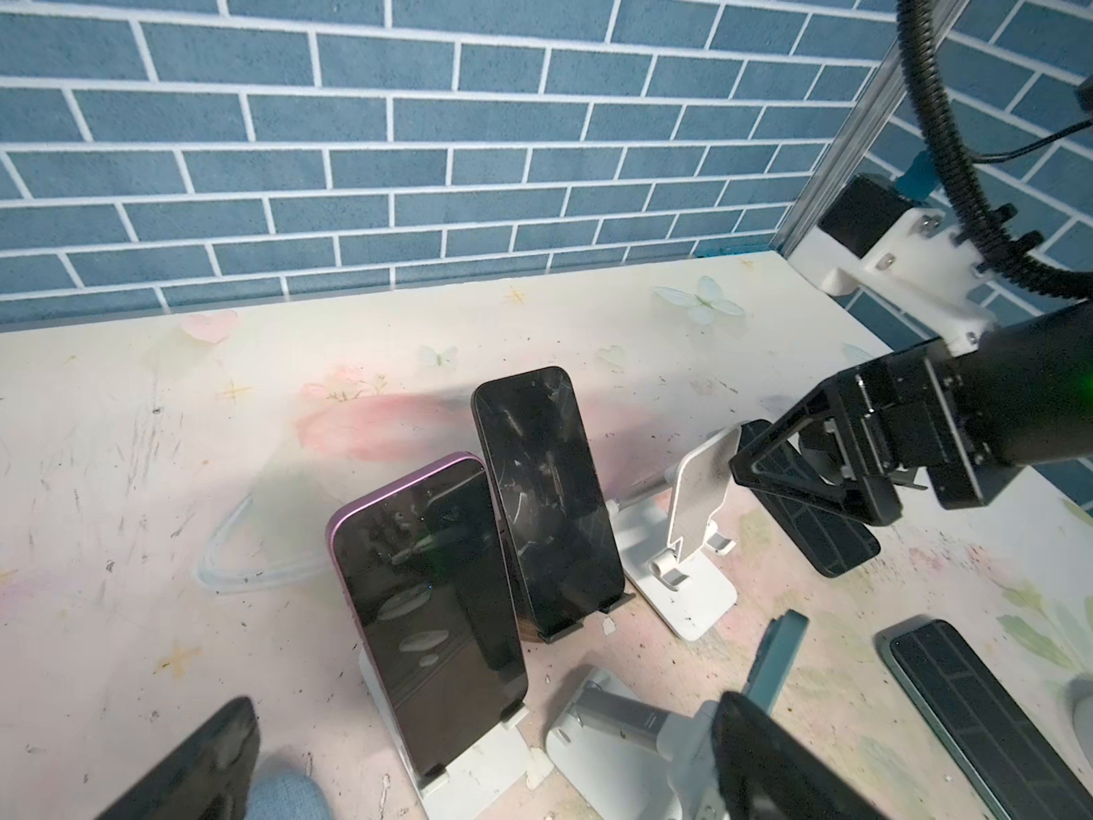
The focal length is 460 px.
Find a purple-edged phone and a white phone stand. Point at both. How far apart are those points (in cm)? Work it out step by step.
Purple-edged phone: pixel (414, 539), depth ≈ 18.9 cm
White phone stand: pixel (492, 767), depth ≈ 27.5 cm
Difference across the image ≈ 14.7 cm
Depth difference = 27.5 - 18.9 = 8.6 cm
Total distance = √(difference across the image² + depth difference²) = √(14.7² + 8.6²) = 17.0 cm
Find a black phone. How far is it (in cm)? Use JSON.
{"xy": [564, 562], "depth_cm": 28.6}
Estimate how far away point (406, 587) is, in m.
0.192
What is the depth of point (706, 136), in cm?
57.4
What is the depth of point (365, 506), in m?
0.175
